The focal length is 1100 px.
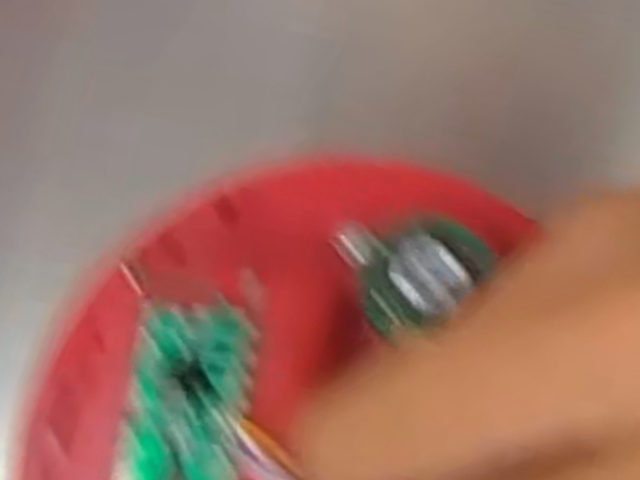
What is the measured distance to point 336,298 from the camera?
222mm

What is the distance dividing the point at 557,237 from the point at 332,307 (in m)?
0.049

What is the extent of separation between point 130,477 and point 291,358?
0.036m

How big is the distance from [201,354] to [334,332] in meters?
0.026

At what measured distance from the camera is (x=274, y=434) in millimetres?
208

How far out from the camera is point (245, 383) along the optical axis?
21.2cm

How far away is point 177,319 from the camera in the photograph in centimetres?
21.8

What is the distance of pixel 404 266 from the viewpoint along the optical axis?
0.226m

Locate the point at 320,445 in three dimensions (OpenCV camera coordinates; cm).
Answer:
(0.0, 3.3, 18.2)

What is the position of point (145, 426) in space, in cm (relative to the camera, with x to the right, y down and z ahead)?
(-3.2, 3.4, 21.0)

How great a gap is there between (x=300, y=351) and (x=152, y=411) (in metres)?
0.029

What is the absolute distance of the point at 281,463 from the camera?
0.206 meters

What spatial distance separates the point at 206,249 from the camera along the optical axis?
0.780 feet

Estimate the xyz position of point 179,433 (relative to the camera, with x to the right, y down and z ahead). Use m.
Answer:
(-0.026, 0.035, 0.209)

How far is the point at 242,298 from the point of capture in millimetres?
219

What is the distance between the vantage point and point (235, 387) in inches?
8.34

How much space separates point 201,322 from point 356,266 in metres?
0.034
